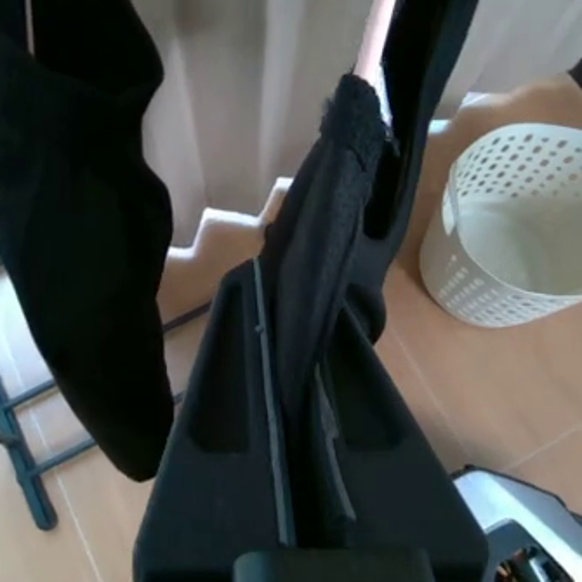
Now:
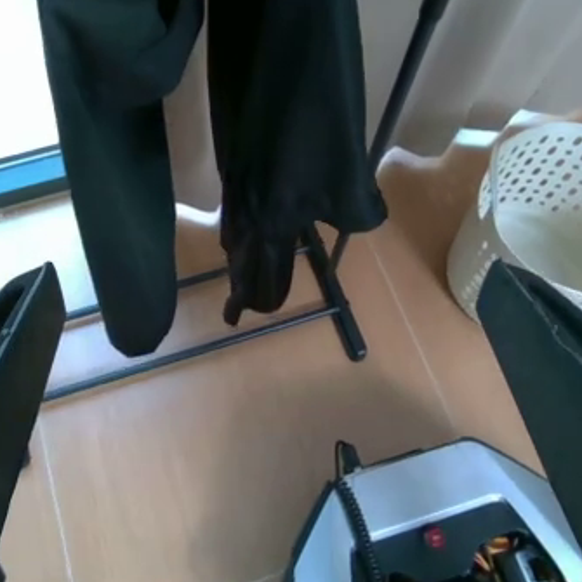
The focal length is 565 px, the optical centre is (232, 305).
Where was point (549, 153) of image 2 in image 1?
[503, 151]
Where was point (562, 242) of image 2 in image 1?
[525, 222]
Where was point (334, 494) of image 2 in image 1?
hidden
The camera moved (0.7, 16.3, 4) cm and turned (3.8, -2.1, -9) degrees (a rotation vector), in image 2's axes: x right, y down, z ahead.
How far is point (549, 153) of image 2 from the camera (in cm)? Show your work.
Same point in image 1: (503, 151)
Lens distortion: small
Without the rotation = (503, 151) rotated by (-3.8, 2.1, 9) degrees = (543, 234)
Shift in y = 234 - 153 = 81 px
Pixels from centre = 234 - 305 = -71 px
Depth = (focal length * move down - pixels from centre * move ahead) / shift = (565 * 16.3 - (-71) * 4) / 81 = (9209.5 - (-284)) / 81 = 9493.5 / 81 = 117.2 cm
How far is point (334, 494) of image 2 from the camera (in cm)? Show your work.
Same point in image 1: hidden, so can't triangulate
Estimated depth ~ 98.4 cm
